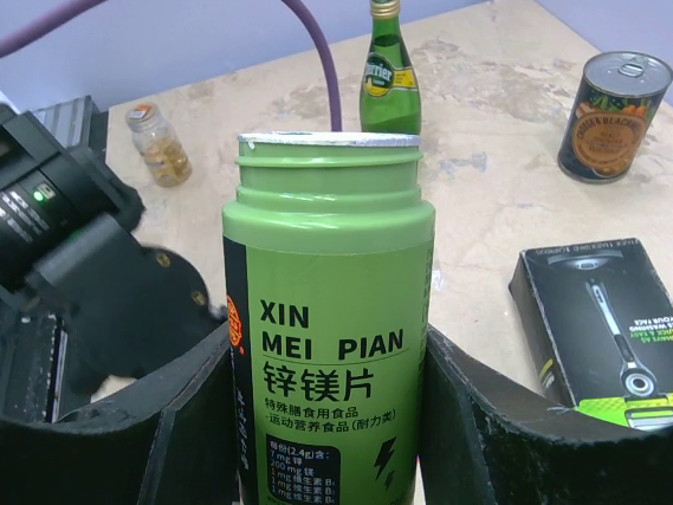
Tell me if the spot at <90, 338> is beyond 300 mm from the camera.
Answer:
No.
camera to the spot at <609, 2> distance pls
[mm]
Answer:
616 mm.
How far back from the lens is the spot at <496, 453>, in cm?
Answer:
6.8 cm.
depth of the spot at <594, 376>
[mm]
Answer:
320 mm.
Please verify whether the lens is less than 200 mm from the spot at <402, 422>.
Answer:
Yes.
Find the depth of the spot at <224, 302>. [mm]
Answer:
468 mm.
